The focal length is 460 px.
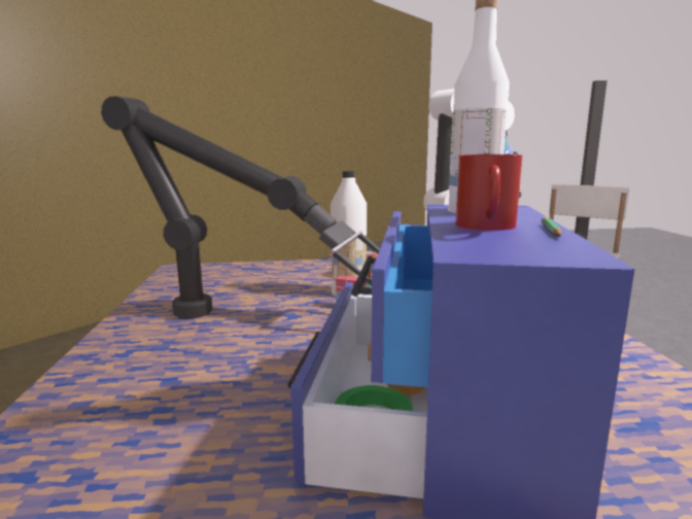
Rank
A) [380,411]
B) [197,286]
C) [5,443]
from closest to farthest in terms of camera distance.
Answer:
[380,411]
[5,443]
[197,286]

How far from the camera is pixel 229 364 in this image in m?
0.809

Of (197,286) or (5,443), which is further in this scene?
(197,286)

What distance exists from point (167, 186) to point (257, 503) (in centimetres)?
69.8

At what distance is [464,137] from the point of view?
667mm

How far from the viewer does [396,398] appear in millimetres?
635

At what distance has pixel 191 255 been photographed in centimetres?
100.1

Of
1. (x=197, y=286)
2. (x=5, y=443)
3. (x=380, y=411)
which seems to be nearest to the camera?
(x=380, y=411)

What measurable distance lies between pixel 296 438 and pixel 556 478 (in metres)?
0.261

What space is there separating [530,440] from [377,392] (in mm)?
252

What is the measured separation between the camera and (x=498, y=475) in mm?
453

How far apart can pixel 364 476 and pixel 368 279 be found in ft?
1.513

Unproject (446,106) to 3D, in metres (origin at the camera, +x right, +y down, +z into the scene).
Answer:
(0.289, -0.442, 1.336)

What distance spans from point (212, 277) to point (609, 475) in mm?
1074

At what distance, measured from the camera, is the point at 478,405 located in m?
0.439

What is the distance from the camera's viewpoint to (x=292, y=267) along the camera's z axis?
1443 millimetres

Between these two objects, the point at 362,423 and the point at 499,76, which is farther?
the point at 499,76

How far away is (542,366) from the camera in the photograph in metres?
0.420

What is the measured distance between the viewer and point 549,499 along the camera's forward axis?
45.1cm

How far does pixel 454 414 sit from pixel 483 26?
52.1 cm

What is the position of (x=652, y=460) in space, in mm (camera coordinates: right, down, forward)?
(371, 244, 567)

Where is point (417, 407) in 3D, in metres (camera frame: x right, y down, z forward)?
(0.101, 0.210, 0.656)
